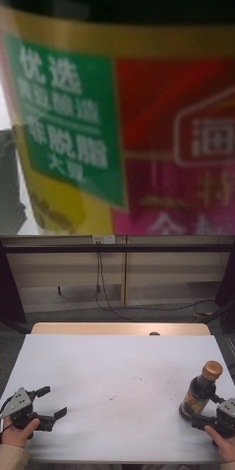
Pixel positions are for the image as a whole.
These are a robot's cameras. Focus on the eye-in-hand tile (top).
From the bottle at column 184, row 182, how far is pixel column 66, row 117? Close to 0.014m.
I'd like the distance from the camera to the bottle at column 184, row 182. Depth: 0.043m.
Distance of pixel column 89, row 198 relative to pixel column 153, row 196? It's about 0.008m.
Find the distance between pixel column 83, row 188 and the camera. Its depth is about 0.048m.
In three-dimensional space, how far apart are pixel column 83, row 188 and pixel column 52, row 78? Roughly 0.013m.
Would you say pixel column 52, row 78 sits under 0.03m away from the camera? no
